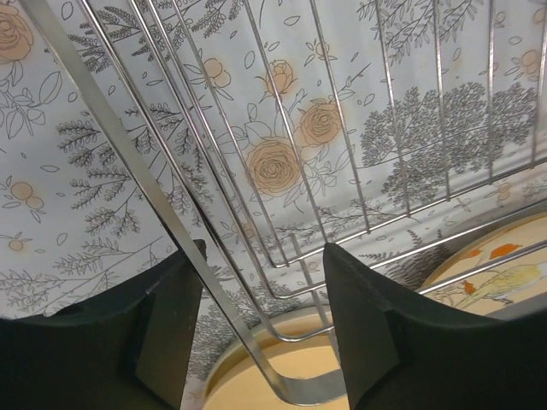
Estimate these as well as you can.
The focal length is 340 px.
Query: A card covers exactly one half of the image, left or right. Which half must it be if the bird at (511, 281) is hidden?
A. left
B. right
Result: B
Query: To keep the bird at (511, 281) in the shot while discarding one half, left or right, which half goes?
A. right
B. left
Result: B
